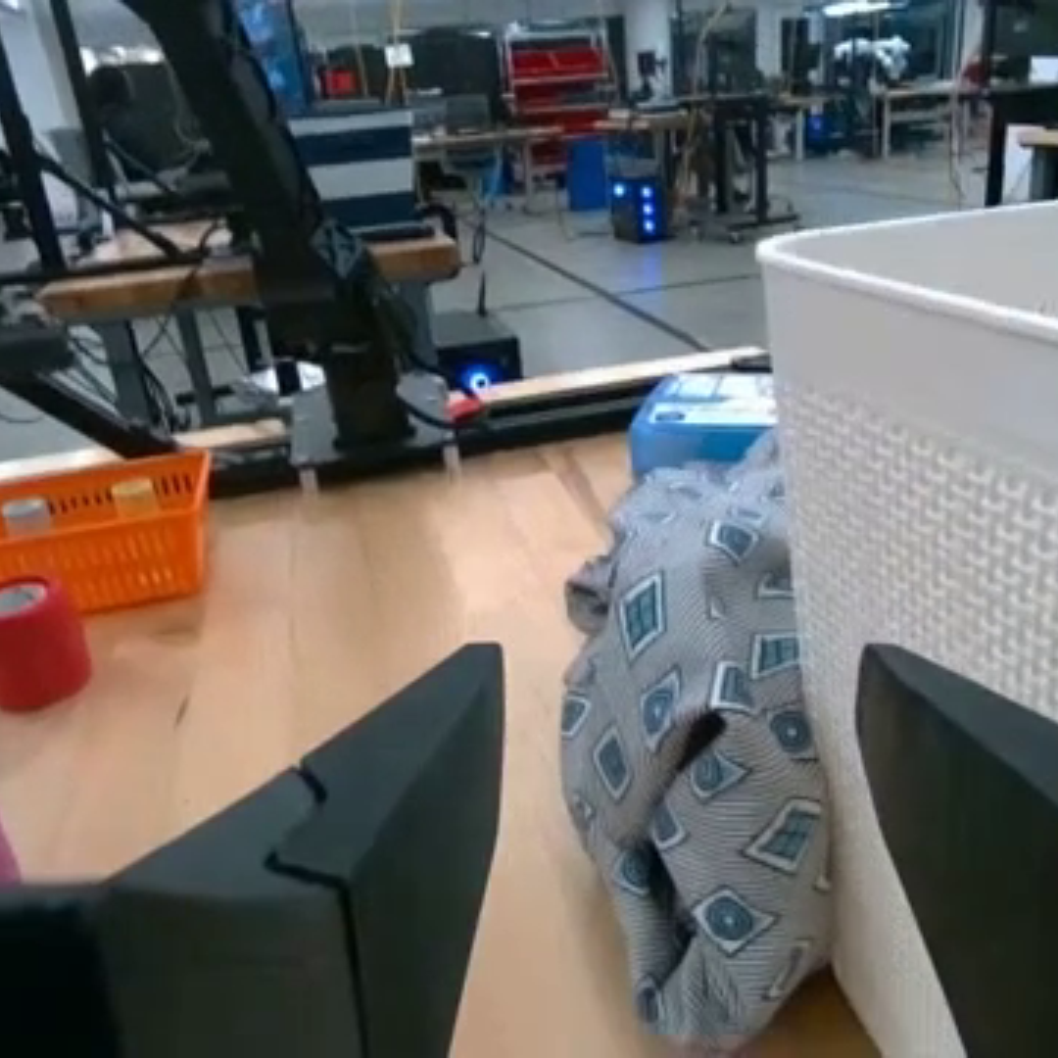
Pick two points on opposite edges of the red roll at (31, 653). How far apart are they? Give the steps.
Real span ~ 6.2 cm
Edges: (4, 585), (51, 703)
Apparent span = sqrt((51 - 4)**2 + (703 - 585)**2) = 127 px
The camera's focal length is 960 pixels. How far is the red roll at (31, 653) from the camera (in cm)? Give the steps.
Distance = focal length * real span / apparent span = 960 * 6.2 / 127 = 46.9 cm
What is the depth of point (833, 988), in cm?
28.3
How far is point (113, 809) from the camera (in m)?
0.39
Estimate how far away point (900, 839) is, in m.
0.10
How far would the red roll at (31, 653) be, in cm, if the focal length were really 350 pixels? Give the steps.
Distance = focal length * real span / apparent span = 350 * 6.2 / 127 = 17.1 cm
